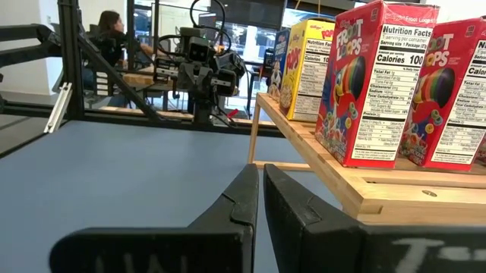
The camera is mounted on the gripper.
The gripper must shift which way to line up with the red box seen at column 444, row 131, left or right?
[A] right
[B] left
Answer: [A] right
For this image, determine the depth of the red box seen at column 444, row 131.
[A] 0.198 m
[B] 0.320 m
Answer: [A] 0.198 m
